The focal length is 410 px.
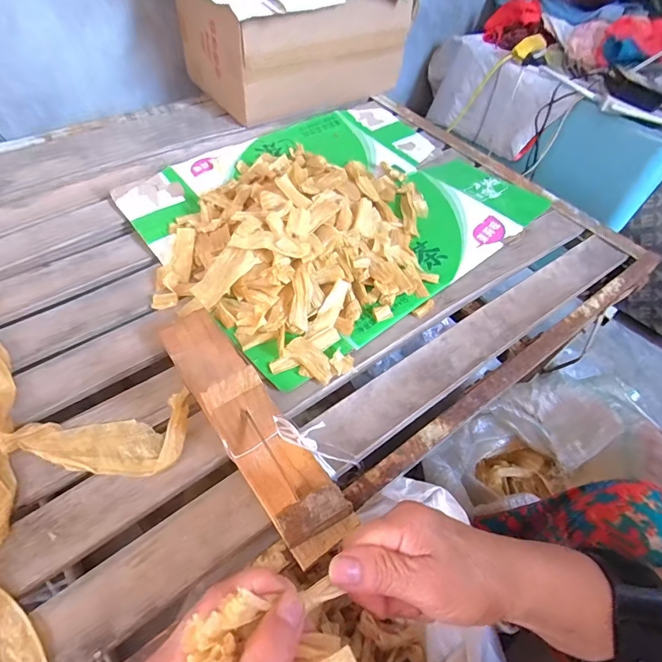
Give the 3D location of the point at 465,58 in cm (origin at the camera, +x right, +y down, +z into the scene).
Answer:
(35.1, -71.4, 107.5)

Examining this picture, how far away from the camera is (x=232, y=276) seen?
47.0cm

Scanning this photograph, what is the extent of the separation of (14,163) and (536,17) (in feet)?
3.937

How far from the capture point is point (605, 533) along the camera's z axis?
0.331 m

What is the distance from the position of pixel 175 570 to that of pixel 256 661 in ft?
0.595

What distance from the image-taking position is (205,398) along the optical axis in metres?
0.294

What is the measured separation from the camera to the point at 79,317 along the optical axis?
1.568ft

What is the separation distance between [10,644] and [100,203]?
50.4 centimetres

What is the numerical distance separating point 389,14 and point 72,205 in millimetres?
643

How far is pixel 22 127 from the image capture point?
28.80 inches

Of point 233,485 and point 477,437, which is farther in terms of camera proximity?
point 477,437

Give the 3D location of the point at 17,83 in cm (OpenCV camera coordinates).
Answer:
(-52.3, -41.3, 68.4)

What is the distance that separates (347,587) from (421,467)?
381mm

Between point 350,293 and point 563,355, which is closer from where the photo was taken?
point 350,293

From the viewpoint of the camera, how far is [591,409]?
0.586 meters

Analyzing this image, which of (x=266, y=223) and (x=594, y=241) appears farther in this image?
(x=594, y=241)

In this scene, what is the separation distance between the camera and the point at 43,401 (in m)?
0.408

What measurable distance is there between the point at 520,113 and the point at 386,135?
51.0 centimetres

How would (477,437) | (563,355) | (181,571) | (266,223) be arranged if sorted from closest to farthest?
1. (181,571)
2. (266,223)
3. (477,437)
4. (563,355)

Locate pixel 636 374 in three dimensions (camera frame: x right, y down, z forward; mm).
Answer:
(743, 106, 999)

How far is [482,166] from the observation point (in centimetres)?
71.6

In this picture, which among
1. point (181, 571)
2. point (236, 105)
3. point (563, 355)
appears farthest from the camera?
point (563, 355)

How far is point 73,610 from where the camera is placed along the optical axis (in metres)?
0.317
